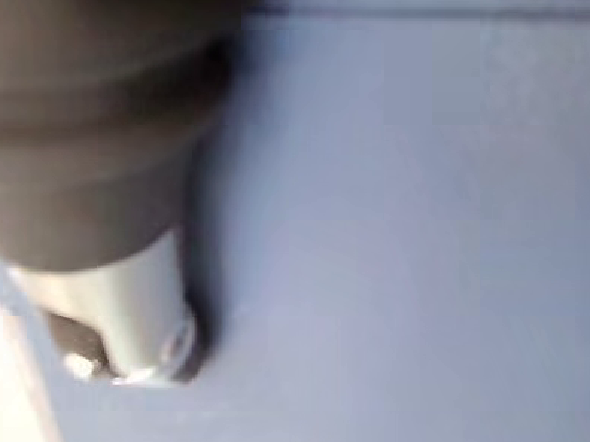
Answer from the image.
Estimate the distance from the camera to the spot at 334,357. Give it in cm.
9.8 cm.
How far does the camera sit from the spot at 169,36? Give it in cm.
6.5 cm.
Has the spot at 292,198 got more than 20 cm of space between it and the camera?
No.
